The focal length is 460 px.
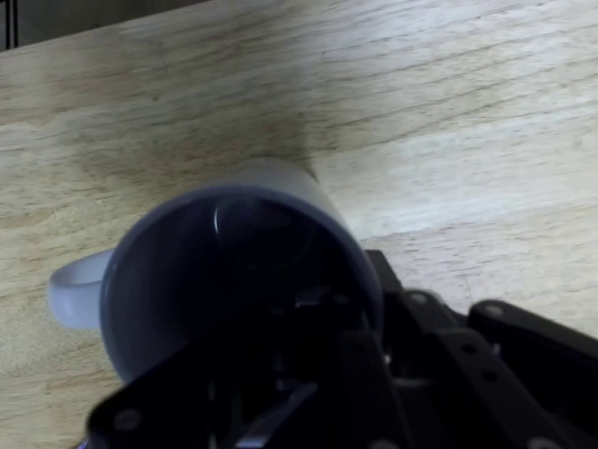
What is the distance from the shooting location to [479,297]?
0.875 feet

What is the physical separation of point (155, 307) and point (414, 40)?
0.178 meters

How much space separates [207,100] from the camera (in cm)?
24.1

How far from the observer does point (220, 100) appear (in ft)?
0.791

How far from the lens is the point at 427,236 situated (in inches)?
10.17

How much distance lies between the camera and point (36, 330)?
0.278 meters

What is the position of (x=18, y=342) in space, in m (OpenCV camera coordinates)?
(-0.177, 0.074, 0.280)

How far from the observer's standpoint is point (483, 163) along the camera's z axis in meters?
0.248

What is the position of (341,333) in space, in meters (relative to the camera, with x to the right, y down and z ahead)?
(0.009, 0.025, 0.105)

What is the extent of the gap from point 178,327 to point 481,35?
19.9 centimetres

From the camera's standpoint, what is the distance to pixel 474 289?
26.6cm

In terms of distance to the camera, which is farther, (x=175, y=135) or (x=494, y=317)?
(x=175, y=135)

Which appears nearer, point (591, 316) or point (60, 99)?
point (60, 99)

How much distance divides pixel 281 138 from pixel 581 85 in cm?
15.2

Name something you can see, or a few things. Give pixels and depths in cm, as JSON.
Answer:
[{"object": "mug", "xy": [159, 275], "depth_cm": 16.6}]

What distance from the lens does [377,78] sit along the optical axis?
0.237 m

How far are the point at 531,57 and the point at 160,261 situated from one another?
203mm

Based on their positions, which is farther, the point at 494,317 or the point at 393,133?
the point at 393,133
